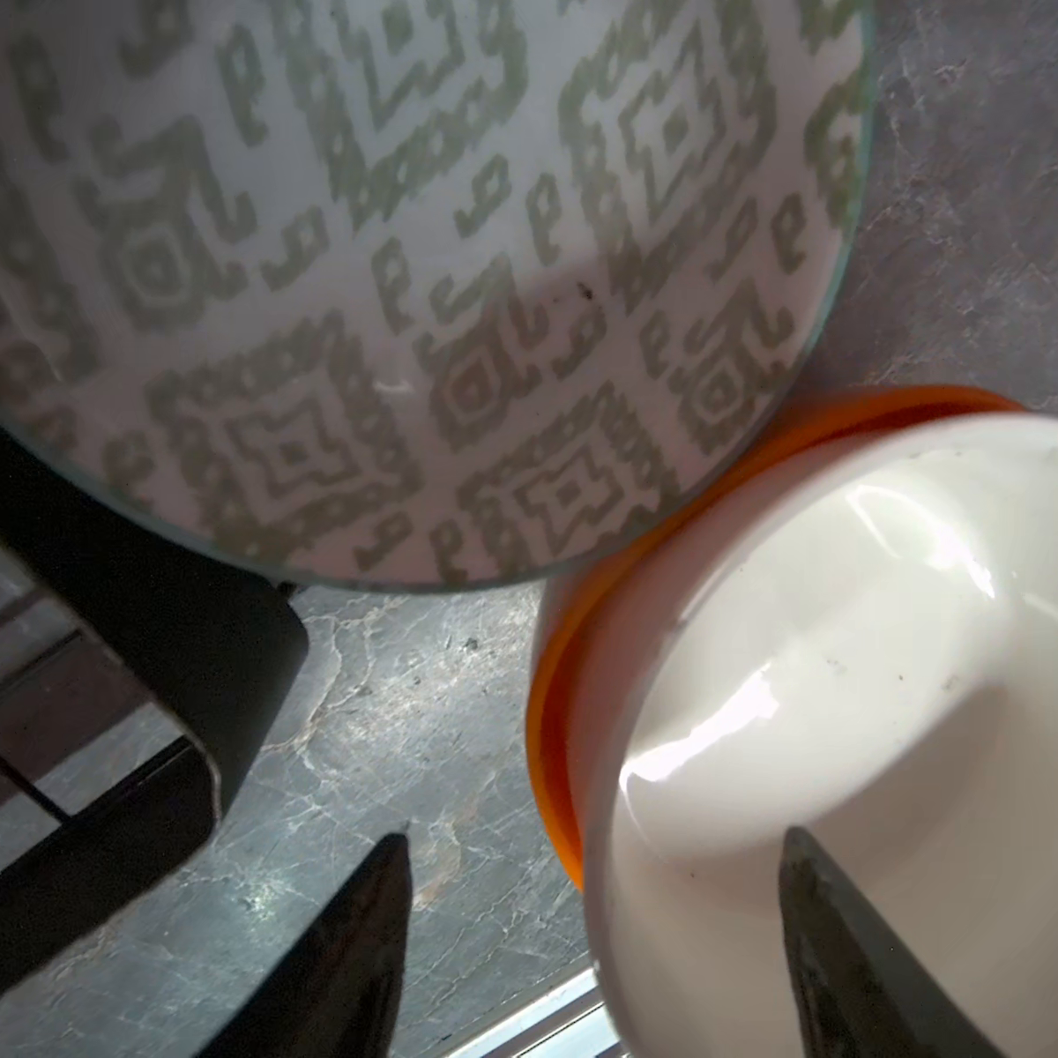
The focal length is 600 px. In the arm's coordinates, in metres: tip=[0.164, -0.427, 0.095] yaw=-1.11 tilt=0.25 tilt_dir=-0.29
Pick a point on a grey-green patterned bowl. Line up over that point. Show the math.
Grey-green patterned bowl: at (353, 275)
Going straight down, the gripper lands at: (590, 869)
Gap right in the picture ≈ -0.035 m
Gap up in the picture ≈ 0.087 m
Picture right, in the arm's axes = (cos(yaw), sin(yaw)) = (cos(-1.11), sin(-1.11)) = (0.445, -0.896)
Picture up, in the arm's axes = (-sin(yaw), cos(yaw)) = (0.896, 0.445)
Move = gap right * picture right + gap up * picture up = -0.035 * (0.445, -0.896) + 0.087 * (0.896, 0.445) = (0.062, 0.070) m
New position = tip + move = (0.164, -0.427) + (0.062, 0.070) = (0.226, -0.357) m
Length of the move = sqrt(0.062^2 + 0.070^2) = 0.094 m
Lined up to begin with (within 0.02 m)? 0.094 >= 0.02, so no
